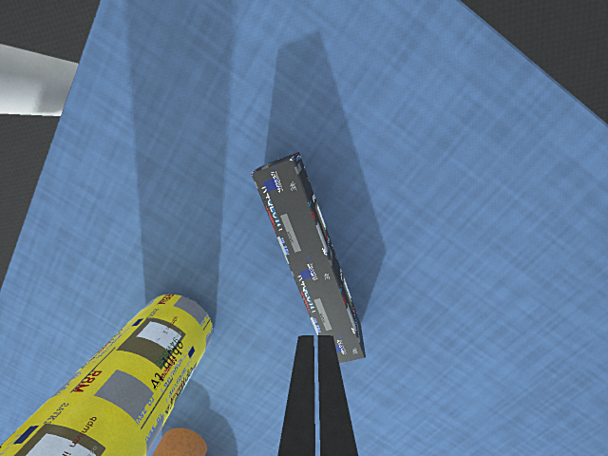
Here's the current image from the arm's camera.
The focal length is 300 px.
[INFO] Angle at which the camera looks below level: 71 deg
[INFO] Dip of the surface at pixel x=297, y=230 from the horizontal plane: 0 deg
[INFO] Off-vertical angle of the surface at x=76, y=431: 0 deg
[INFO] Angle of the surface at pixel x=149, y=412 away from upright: 0 deg
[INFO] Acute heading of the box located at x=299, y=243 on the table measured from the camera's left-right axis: 70 deg
